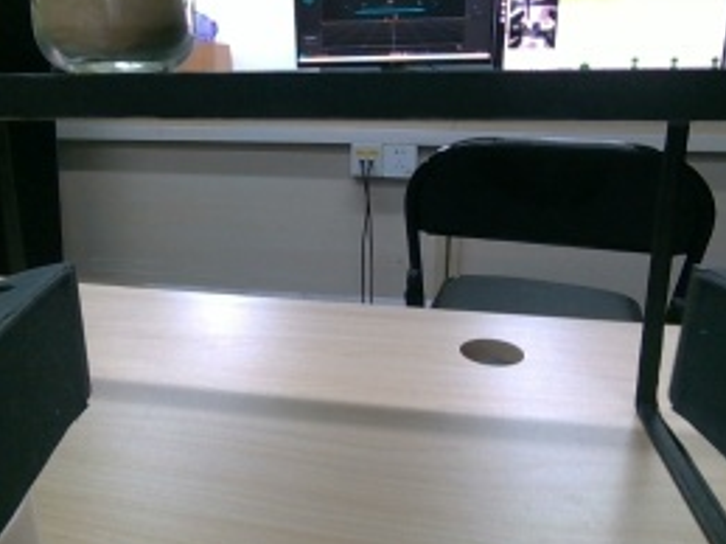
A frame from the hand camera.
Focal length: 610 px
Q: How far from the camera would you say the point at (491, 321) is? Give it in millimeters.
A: 561mm
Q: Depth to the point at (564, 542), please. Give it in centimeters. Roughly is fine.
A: 30cm
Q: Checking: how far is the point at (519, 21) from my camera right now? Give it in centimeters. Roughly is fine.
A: 168cm
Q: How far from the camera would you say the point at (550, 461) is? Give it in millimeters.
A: 364mm
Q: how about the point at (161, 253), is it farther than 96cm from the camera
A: yep
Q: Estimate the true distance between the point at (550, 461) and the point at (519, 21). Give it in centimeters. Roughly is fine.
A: 158cm
